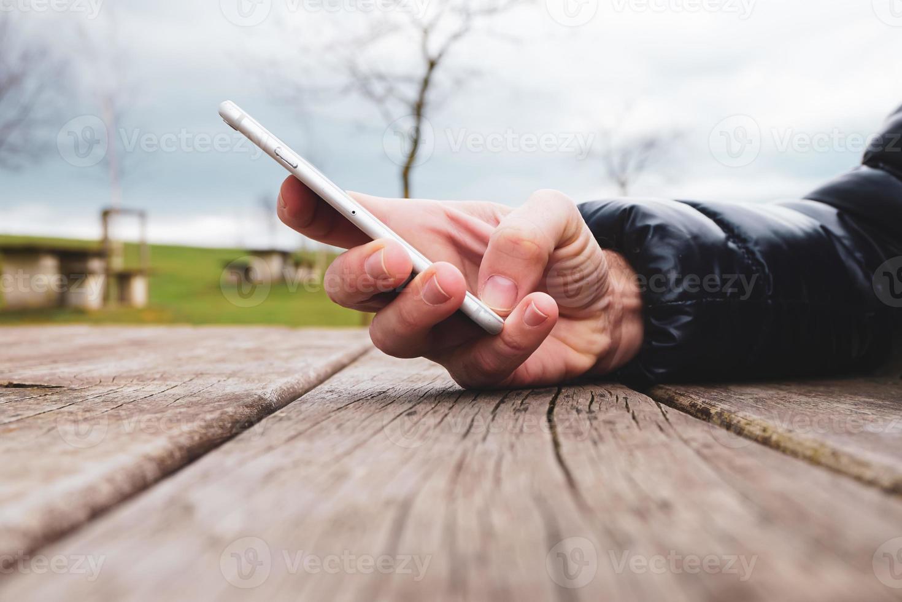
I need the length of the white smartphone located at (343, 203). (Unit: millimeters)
134 millimeters
